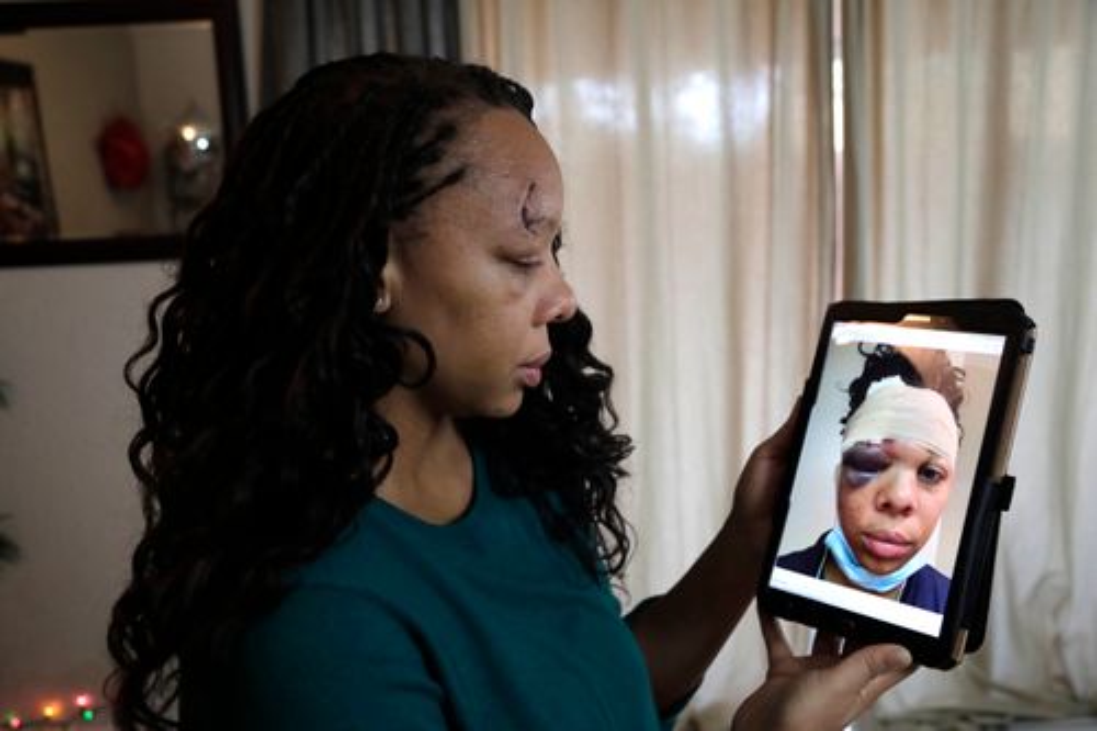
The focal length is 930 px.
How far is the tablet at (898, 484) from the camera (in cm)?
81.9
